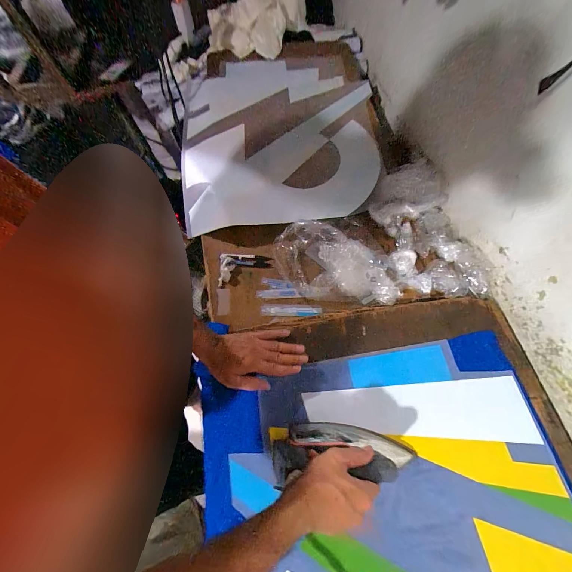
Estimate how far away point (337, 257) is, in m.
0.556
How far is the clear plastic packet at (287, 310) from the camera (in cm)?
58.0
